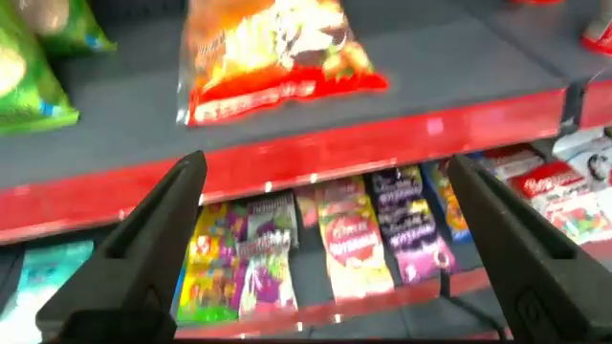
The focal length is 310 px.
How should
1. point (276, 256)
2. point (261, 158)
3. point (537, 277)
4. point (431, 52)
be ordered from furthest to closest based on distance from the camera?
point (276, 256)
point (431, 52)
point (261, 158)
point (537, 277)

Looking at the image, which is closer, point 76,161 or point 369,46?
point 76,161

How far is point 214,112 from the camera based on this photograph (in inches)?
10.65

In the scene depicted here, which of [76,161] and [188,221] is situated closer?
[188,221]

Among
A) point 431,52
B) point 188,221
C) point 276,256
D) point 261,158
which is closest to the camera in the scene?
point 188,221

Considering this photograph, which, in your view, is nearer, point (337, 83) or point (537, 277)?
point (537, 277)

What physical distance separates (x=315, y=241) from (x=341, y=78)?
0.428m

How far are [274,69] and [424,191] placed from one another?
524mm

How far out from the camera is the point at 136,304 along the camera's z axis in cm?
7.2

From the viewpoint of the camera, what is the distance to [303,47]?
0.256 m

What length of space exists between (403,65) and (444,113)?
76 millimetres

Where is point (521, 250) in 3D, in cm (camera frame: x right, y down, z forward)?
(5.8, 1.9, 8.4)

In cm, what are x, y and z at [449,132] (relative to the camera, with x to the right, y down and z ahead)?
(12.1, -3.8, 26.0)

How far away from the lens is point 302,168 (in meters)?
0.259

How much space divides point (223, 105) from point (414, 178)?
538mm

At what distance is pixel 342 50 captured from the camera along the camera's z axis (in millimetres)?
262

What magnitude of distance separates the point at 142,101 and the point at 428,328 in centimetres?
92.6

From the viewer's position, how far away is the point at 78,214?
0.261 meters

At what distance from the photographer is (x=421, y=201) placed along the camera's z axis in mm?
664

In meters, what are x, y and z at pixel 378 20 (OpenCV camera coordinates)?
(0.089, -0.189, 0.376)

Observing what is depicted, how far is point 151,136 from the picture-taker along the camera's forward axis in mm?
270

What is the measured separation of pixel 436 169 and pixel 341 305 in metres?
0.353

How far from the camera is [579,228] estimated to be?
61.4 cm
